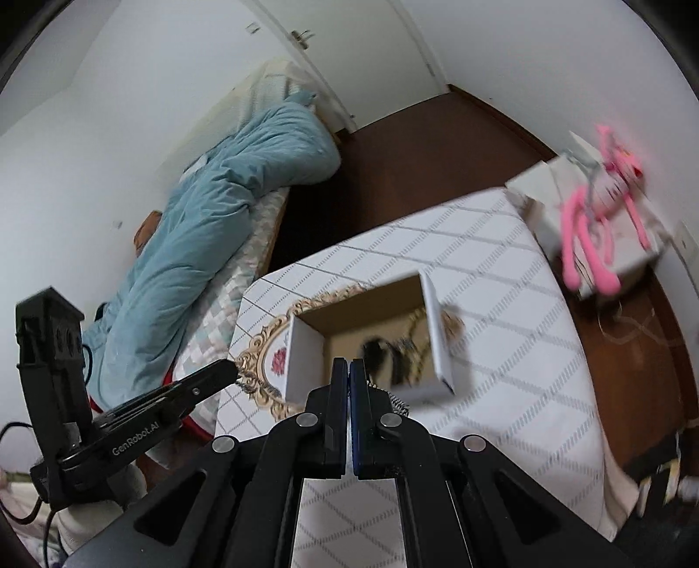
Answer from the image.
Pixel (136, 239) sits 154.3 centimetres from the camera.
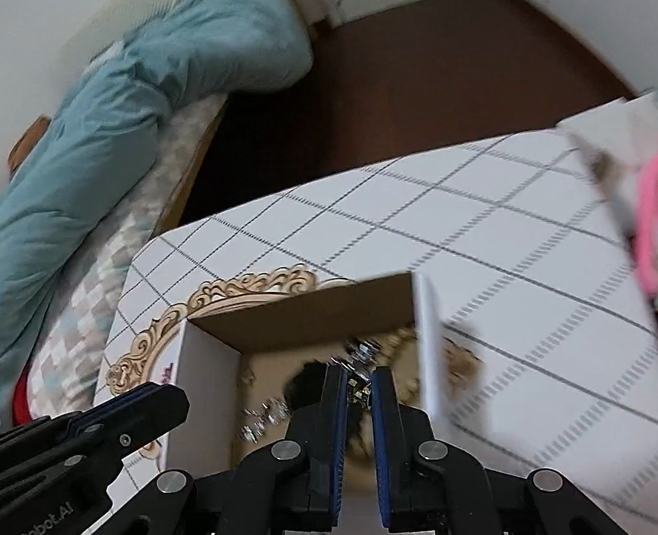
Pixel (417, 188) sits 32.9 centimetres from the camera.
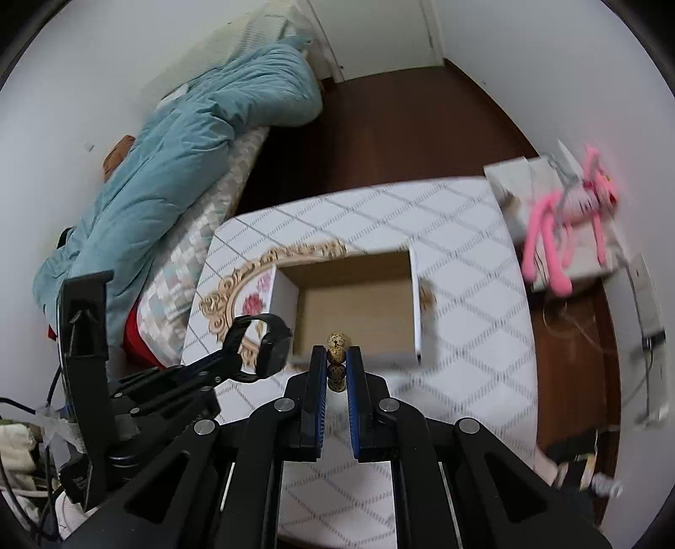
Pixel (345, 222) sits 42.3 centimetres from the camera.
